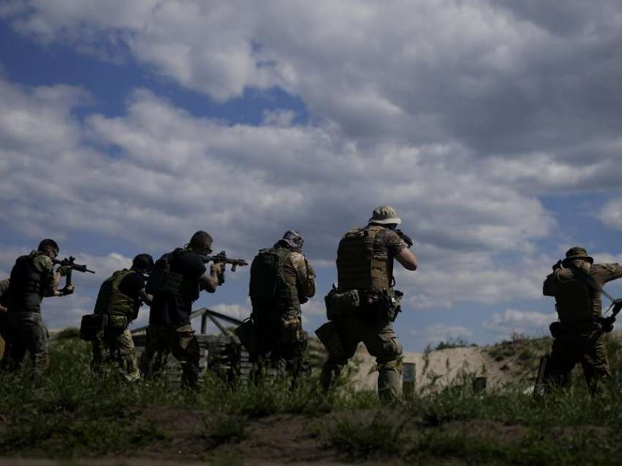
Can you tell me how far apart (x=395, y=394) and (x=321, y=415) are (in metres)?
1.22

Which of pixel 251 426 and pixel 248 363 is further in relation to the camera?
pixel 248 363

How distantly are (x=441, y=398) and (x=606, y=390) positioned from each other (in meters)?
1.47

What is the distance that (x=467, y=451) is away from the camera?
18.3 ft

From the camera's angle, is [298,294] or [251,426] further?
[298,294]

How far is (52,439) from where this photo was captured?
629 centimetres

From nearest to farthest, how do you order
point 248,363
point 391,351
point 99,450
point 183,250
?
point 99,450
point 391,351
point 183,250
point 248,363

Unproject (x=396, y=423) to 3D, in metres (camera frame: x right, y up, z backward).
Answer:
(0.62, -1.39, -6.08)

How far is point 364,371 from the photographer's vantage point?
21.3 m

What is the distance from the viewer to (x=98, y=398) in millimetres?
6828

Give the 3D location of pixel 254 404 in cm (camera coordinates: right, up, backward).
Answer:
(-43, -133, -648)

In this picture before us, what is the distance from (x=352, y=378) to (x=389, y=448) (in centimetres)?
165

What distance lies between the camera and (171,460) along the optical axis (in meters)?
5.78

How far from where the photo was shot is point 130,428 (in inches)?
249

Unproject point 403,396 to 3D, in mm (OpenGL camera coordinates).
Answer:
(744, -1319, -6766)

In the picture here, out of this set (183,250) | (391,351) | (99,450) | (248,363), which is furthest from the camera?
(248,363)

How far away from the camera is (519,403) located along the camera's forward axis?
6867mm

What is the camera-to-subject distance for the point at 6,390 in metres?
7.49

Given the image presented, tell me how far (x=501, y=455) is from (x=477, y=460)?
16cm

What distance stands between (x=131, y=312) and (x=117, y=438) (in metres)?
4.74

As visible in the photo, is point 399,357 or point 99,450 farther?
point 399,357

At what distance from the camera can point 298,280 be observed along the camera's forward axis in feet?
30.4

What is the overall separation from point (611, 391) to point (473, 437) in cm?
169
